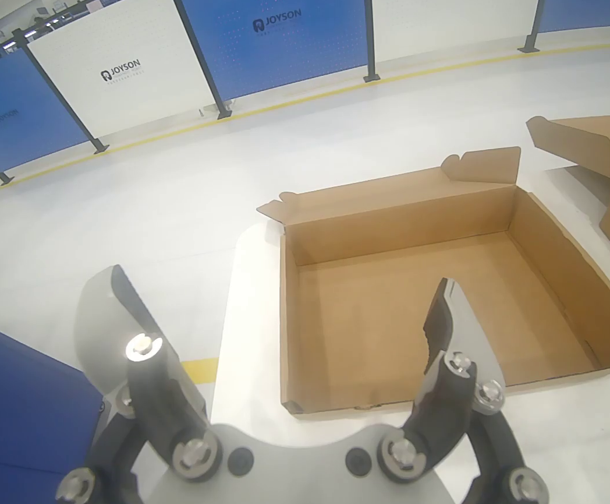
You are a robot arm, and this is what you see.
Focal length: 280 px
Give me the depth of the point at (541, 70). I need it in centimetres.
226.3
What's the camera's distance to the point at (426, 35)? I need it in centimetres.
252.2
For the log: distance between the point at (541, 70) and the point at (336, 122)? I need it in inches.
70.7
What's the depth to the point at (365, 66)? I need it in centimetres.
271.8
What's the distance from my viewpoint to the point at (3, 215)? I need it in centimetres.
258.0
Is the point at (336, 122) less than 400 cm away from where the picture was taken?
Yes.
